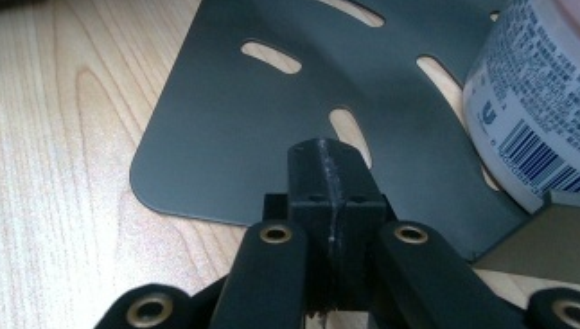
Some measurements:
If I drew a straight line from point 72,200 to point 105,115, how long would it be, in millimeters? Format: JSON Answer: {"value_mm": 32}
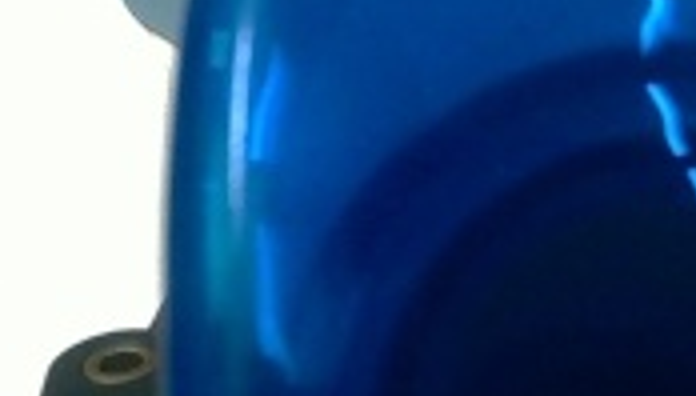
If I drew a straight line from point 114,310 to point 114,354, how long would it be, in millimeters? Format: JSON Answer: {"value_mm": 122}
